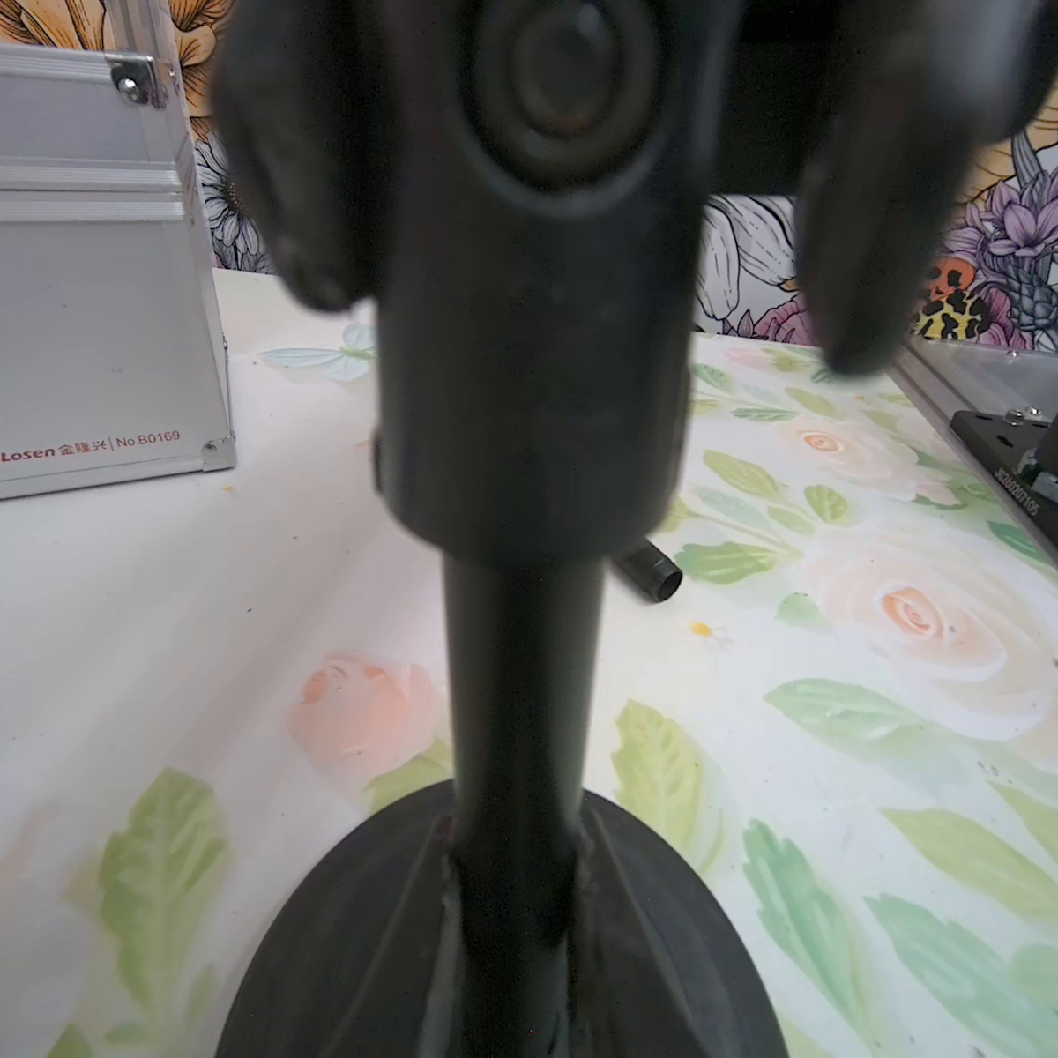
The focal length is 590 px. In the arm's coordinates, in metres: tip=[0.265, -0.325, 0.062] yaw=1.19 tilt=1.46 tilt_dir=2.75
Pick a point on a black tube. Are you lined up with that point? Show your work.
Black tube: at (647, 567)
Where the gripper would land, going straight down: (495, 1019)
Gap right in the picture ≈ 0.058 m
Gap up in the picture ≈ 0.143 m
Picture right, in the arm's axes = (cos(yaw), sin(yaw)) = (cos(1.19), sin(1.19)) = (0.372, 0.928)
Picture up, in the arm's axes = (-sin(yaw), cos(yaw)) = (-0.928, 0.372)
Move = gap right × picture right + gap up × picture up = 0.058 × (0.372, 0.928) + 0.143 × (-0.928, 0.372) = (-0.111, 0.107) m
New position = tip + move = (0.265, -0.325) + (-0.111, 0.107) = (0.154, -0.218) m
Length of the move = √((-0.111)² + 0.107²) = 0.154 m
Lined up (within 0.02 m)? 0.154 ≥ 0.02, so no
